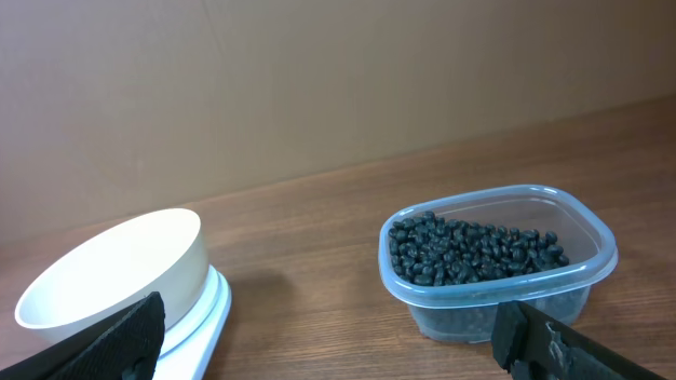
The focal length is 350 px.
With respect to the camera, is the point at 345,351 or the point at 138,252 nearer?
the point at 345,351

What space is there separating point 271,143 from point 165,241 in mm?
275

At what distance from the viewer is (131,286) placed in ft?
1.287

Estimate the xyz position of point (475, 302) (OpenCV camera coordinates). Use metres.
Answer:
(0.089, 0.073, 0.226)

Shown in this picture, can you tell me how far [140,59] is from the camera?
1.881ft

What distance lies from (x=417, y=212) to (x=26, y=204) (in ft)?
2.720

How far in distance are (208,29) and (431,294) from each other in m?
0.522

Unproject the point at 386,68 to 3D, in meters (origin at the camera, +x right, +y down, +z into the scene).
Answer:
(0.077, -0.194, 0.556)

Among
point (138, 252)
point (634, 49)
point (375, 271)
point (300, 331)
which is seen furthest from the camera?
point (634, 49)

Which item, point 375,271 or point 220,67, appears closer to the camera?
point 375,271

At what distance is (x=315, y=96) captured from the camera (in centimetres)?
58.3

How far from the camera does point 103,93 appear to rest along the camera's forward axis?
0.603m

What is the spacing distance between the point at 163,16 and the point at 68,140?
314 millimetres

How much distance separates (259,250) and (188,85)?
1.056ft

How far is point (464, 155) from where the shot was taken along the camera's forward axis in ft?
1.802

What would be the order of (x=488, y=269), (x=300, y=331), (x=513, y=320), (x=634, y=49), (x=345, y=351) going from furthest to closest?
(x=634, y=49), (x=300, y=331), (x=345, y=351), (x=488, y=269), (x=513, y=320)

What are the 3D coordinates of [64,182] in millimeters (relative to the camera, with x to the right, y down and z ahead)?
(-550, -14, 691)

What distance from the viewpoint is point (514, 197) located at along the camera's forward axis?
1.013ft

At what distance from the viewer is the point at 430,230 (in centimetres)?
30.3

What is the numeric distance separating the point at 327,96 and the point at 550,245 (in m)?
0.403

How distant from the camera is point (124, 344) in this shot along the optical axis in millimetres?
77

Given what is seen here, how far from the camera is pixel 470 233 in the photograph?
303 millimetres

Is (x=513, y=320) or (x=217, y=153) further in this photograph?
(x=217, y=153)
